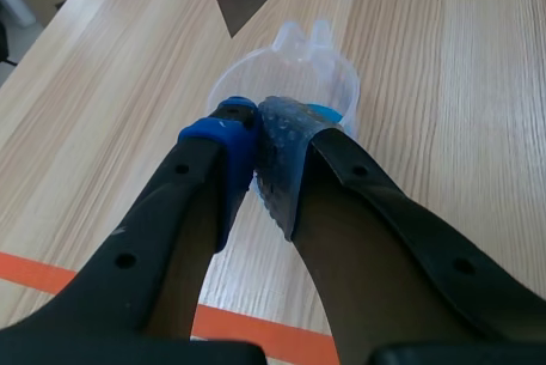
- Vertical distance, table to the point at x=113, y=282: 23.1 centimetres
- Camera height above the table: 28.6 centimetres
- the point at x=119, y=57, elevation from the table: 0.0 centimetres
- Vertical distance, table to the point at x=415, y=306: 21.2 centimetres
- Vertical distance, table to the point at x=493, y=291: 21.6 centimetres
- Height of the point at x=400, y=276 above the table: 21.2 centimetres
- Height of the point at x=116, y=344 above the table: 24.2 centimetres
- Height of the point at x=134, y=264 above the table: 22.9 centimetres
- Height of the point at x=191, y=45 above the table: 0.0 centimetres
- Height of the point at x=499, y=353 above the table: 23.2 centimetres
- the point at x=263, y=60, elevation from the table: 8.2 centimetres
